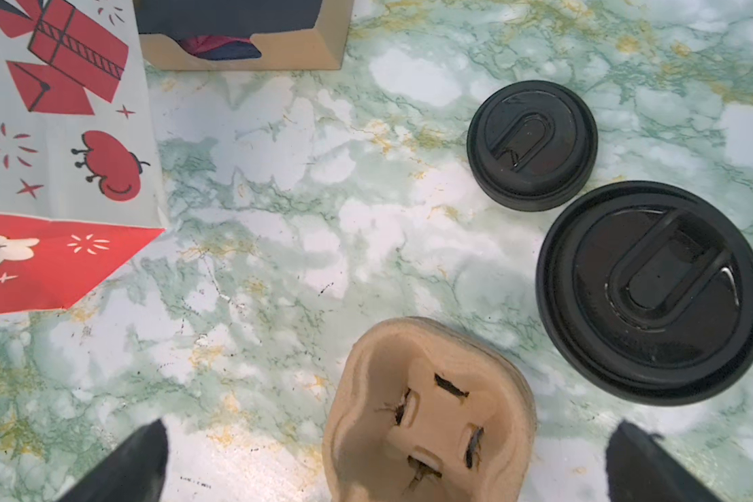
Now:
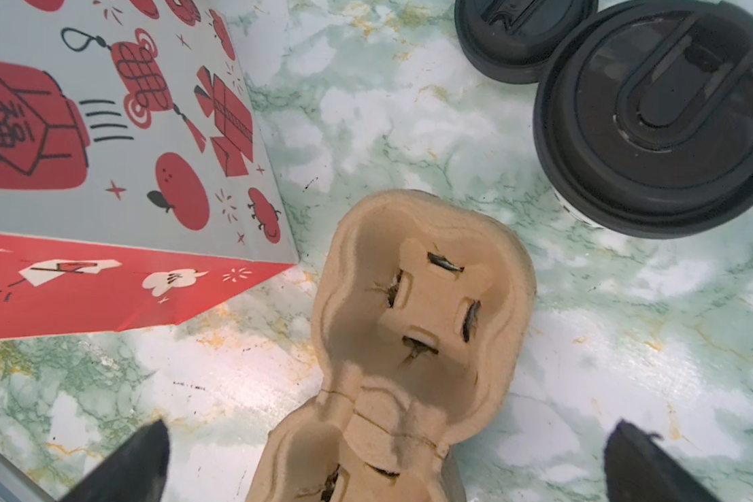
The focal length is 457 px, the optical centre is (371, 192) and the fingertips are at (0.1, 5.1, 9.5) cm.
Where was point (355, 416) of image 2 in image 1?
out of view
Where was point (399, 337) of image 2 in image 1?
[404, 456]
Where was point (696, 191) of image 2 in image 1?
[680, 371]
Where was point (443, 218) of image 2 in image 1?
[451, 352]
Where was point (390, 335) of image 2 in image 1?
[396, 453]
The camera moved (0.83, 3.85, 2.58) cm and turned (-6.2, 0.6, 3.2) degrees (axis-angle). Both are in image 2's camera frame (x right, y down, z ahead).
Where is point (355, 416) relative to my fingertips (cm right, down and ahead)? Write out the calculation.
Same point in image 1: out of view, so can't triangulate
Depth ≈ 22.1 cm
Right of the camera ≈ -0.8 cm
Down from the camera ≈ 10.2 cm
Offset = (right, down, depth) − fingertips = (-0.8, 10.2, 22.1) − (0.1, 5.1, 9.5) = (-0.9, 5.1, 12.6) cm
Between the fingers? no
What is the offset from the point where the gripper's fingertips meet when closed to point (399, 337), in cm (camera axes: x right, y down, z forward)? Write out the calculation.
Same point in image 1: (404, 456)
Lens distortion: small, but non-square pixels can throw off triangulation
Depth ≈ 26.2 cm
Right of the camera ≈ 1.6 cm
Down from the camera ≈ 7.8 cm
Offset = (right, down, depth) − fingertips = (1.6, 7.8, 26.2) − (0.1, 5.1, 9.5) = (1.5, 2.7, 16.7) cm
Between the fingers? no
